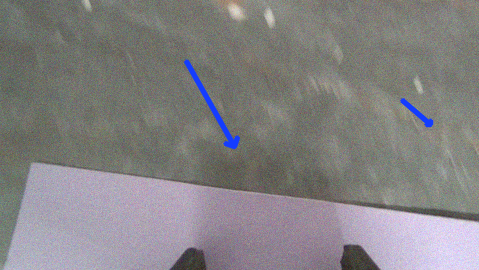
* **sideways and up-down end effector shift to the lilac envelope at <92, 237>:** Left: 6 cm / up: 1 cm
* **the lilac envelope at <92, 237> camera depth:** 9 cm
